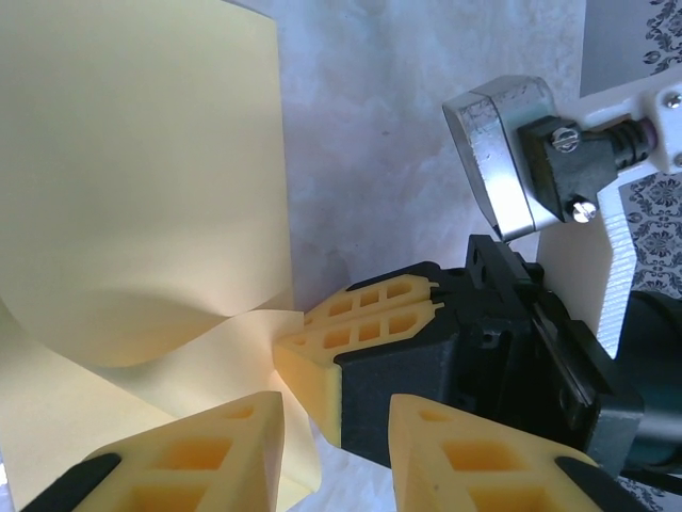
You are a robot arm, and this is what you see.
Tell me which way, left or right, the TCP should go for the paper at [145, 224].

left

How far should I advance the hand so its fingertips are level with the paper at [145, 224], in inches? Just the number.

1.8

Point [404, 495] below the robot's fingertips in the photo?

yes

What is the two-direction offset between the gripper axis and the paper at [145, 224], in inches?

left: 2.2, up: 1.1

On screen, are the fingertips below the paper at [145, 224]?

yes

